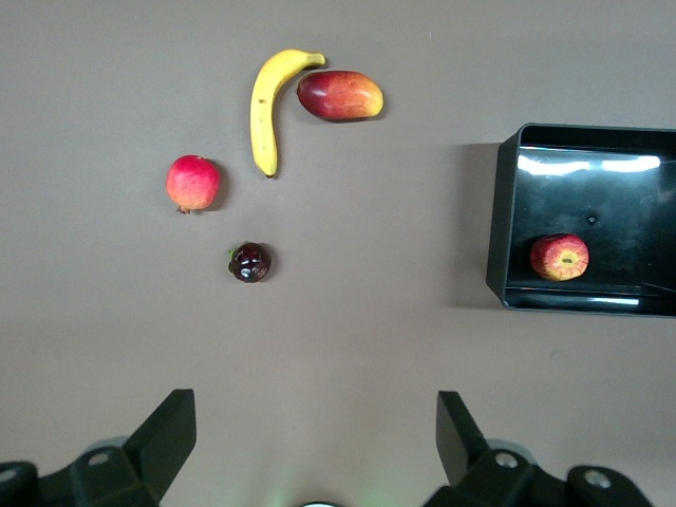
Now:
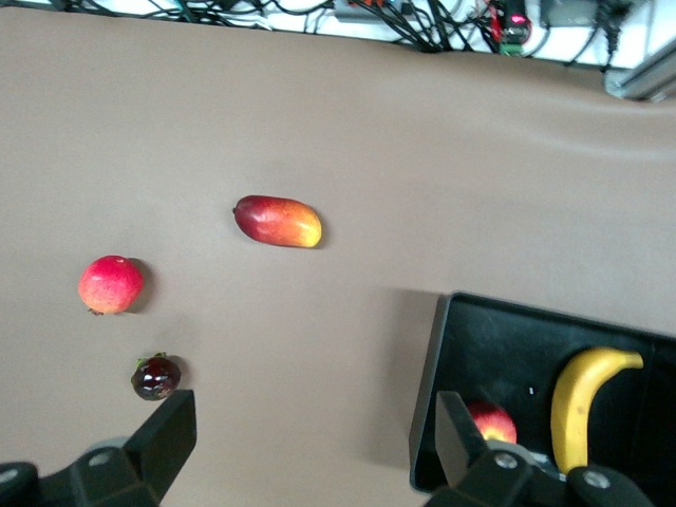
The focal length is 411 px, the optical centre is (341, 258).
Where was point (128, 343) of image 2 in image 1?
[215, 239]
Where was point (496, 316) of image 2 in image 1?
[554, 155]
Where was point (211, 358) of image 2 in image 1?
[295, 239]
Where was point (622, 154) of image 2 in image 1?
out of view
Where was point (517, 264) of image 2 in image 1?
[569, 102]
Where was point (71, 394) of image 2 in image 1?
[172, 294]
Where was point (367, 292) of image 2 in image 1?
[430, 152]
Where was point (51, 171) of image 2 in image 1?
[106, 87]
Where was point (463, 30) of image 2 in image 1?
out of view
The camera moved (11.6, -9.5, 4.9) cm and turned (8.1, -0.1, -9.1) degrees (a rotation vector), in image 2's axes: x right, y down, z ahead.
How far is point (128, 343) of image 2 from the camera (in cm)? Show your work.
In image 1: (215, 239)
Lens distortion: small
Without the rotation = (215, 239) rotated by (-8.1, 0.1, 9.1) degrees = (216, 277)
Disparity in x = 216 - 128 = 88 px
Pixels from centre = 216 - 341 = -125 px
Depth = (focal length * move right - pixels from centre * move ahead) / disparity = (411 * 11.6 - (-125) * 4.9) / 88 = (4767.6 - (-612.5)) / 88 = 5380.1 / 88 = 61.1 cm
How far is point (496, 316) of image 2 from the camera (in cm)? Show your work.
In image 1: (554, 155)
Lens distortion: small
Without the rotation = (554, 155) rotated by (-8.1, 0.1, 9.1) degrees = (560, 249)
Disparity in y = 249 - 316 = -67 px
Pixels from centre = 249 - 258 = -9 px
Depth = (focal length * move down - pixels from centre * move ahead) / disparity = (411 * (-9.5) - (-9) * 4.9) / (-67) = (-3904.5 - (-44.1)) / (-67) = -3860.4 / (-67) = 57.6 cm
